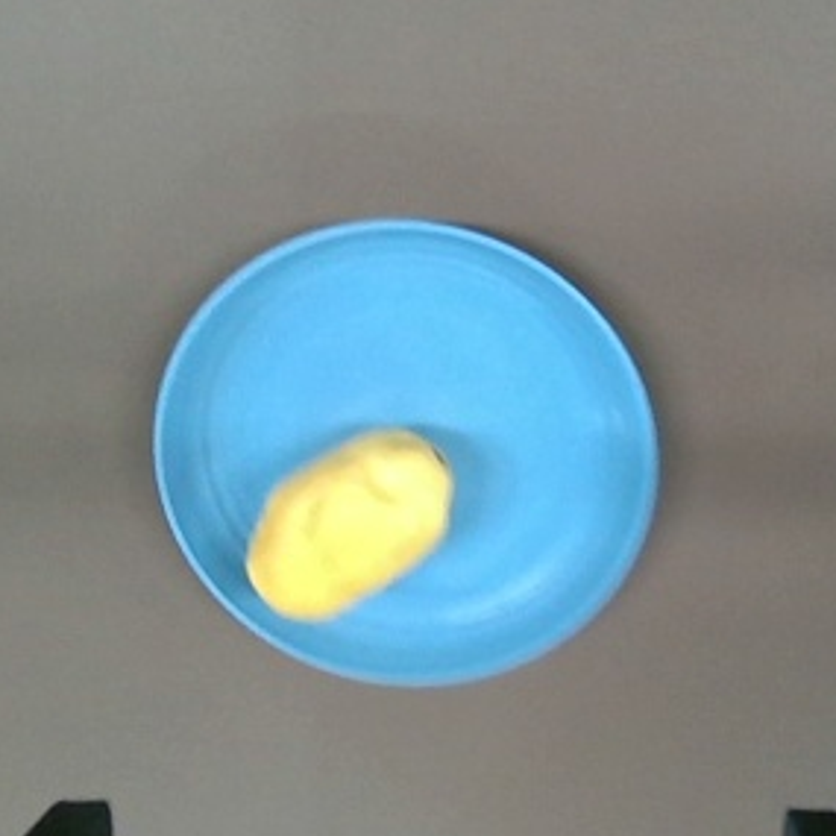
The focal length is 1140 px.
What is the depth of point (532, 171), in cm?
43.4
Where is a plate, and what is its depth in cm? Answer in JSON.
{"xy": [529, 447], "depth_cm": 46.9}
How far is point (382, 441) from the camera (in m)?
0.445
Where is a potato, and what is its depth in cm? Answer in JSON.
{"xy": [353, 526], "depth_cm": 42.6}
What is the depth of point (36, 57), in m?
0.422
